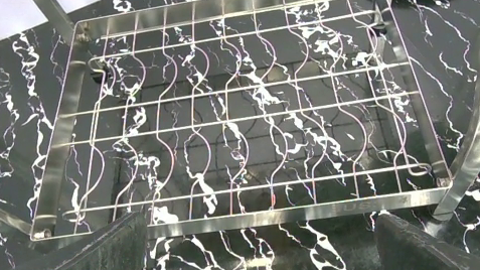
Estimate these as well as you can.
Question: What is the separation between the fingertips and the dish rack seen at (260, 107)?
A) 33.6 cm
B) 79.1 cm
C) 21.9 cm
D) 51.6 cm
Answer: A

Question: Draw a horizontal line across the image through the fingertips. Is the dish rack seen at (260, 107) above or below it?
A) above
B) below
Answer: A

